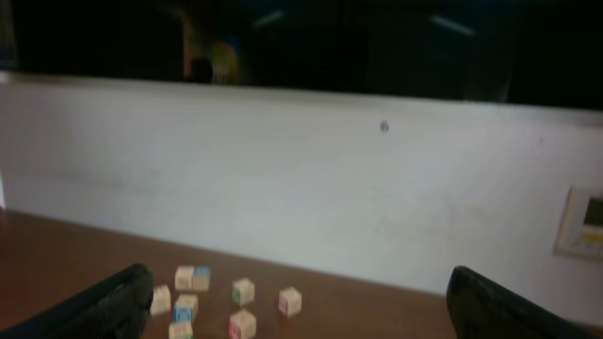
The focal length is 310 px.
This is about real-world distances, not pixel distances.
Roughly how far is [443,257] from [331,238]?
0.766ft

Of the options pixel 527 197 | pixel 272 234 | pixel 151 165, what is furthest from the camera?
pixel 151 165

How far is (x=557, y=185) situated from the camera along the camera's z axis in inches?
21.75

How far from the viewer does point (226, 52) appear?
2.285ft

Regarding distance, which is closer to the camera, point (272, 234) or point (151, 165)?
point (272, 234)

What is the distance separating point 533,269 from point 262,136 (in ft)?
1.990

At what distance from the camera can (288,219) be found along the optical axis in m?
0.694

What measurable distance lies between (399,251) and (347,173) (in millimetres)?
201

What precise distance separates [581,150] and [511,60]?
201 mm

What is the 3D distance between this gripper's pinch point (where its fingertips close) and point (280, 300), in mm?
491

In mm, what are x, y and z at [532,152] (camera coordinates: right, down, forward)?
(427, -30, 552)

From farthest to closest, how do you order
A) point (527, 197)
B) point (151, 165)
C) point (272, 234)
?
point (151, 165) > point (272, 234) > point (527, 197)

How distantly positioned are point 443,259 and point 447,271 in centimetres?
2.8

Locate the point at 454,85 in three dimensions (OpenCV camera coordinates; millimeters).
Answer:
(306, -164, 597)

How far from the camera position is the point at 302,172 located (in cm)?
66.7

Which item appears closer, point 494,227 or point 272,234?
point 494,227

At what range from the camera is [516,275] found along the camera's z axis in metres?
0.598

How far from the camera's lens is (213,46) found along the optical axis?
0.702 m

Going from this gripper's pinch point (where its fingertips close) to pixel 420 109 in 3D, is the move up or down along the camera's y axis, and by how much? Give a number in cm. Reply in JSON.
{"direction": "up", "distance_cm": 14.8}

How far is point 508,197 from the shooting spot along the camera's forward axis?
576mm

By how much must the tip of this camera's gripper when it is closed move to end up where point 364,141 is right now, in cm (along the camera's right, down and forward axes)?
(13.3, -8.9, 52.9)

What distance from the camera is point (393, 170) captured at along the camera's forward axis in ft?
2.034

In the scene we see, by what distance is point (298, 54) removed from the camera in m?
0.659

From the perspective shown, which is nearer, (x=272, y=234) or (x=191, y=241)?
(x=272, y=234)

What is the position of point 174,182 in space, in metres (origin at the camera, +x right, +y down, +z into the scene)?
(-0.304, 0.034, 0.748)

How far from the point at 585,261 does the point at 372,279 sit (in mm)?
393

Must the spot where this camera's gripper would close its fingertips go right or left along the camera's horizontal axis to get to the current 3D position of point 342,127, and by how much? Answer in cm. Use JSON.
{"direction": "right", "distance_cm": 9.0}
